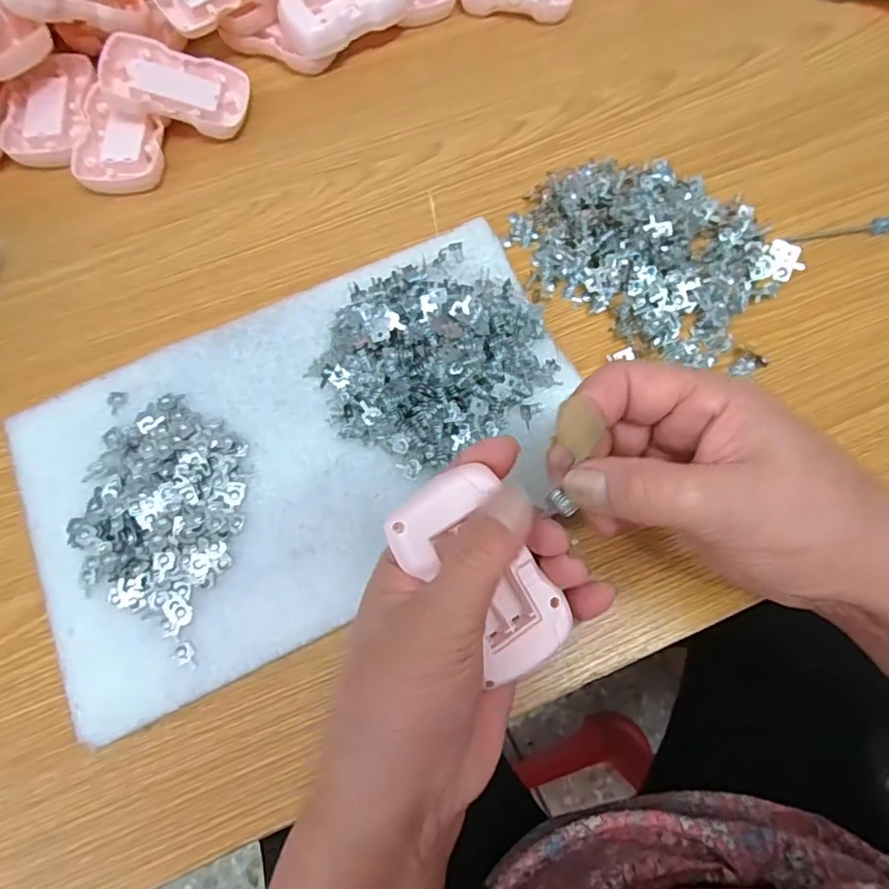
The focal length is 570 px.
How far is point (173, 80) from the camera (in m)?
0.369
